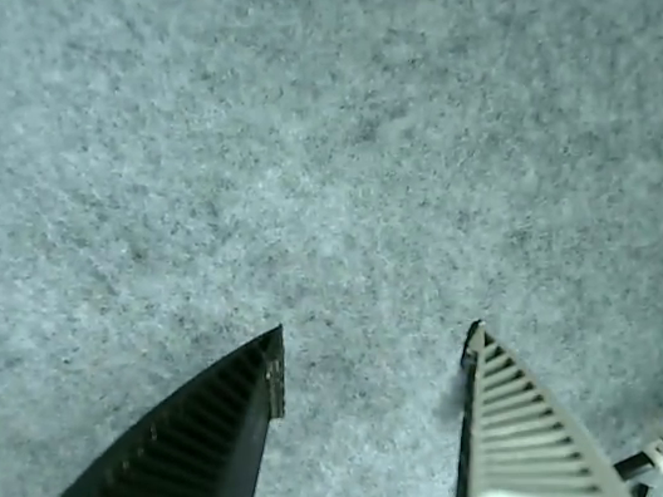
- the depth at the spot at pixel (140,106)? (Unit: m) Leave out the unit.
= 0.12
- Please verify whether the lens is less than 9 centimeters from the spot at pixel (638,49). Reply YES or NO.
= NO
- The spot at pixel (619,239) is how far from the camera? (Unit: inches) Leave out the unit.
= 6
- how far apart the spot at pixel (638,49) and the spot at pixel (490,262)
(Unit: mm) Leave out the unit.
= 64
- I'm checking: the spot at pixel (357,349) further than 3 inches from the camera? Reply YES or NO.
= YES
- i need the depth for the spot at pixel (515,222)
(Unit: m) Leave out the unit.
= 0.15
